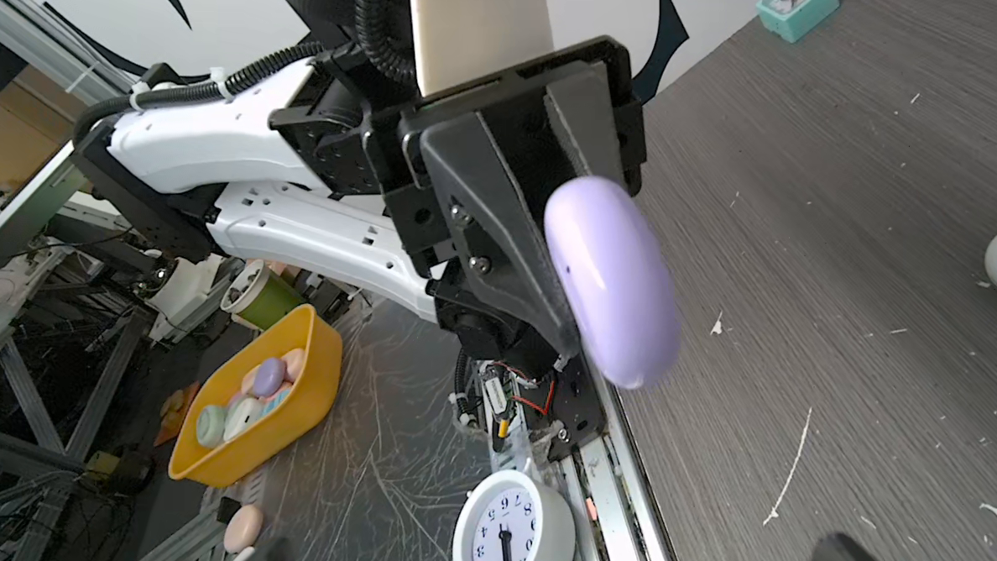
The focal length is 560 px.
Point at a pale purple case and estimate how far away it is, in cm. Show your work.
Location: (613, 275)
Endpoints: (577, 178), (653, 381)
Apparent size = sqrt((653 - 577)**2 + (381 - 178)**2) = 217 px
Physical size ~ 4.8 cm
Distance from the camera = focal length * physical size / apparent size = 560 * 4.8 / 217 = 12.4 cm
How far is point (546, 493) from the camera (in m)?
0.42
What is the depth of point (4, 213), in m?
0.74
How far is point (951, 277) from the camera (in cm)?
37.6
